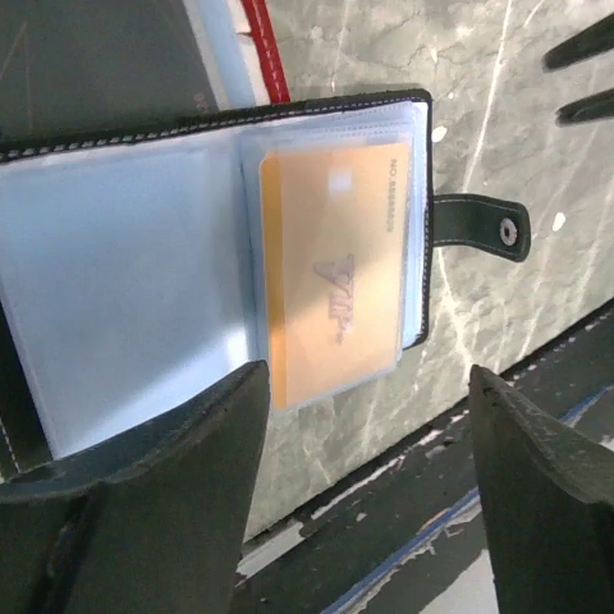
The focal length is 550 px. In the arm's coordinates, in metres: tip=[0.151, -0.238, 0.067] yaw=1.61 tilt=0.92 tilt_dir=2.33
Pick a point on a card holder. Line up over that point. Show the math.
Card holder: pixel (149, 256)
Where the gripper would land: (282, 334)
Offset right in the picture ≈ -0.038 m
Offset up in the picture ≈ 0.032 m
Picture right, in the arm's axes = (cos(yaw), sin(yaw)) = (cos(1.61), sin(1.61)) = (-0.039, 0.999)
Picture up, in the arm's axes = (-sin(yaw), cos(yaw)) = (-0.999, -0.039)
Move = offset right × picture right + offset up × picture up = -0.038 × (-0.039, 0.999) + 0.032 × (-0.999, -0.039) = (-0.030, -0.039) m
Target = tip + move = (0.151, -0.238) + (-0.030, -0.039) = (0.121, -0.277) m
Distance to move = √((-0.030)² + (-0.039)²) = 0.049 m
Lined up before moving (within 0.02 m)? 0.049 ≥ 0.02, so no
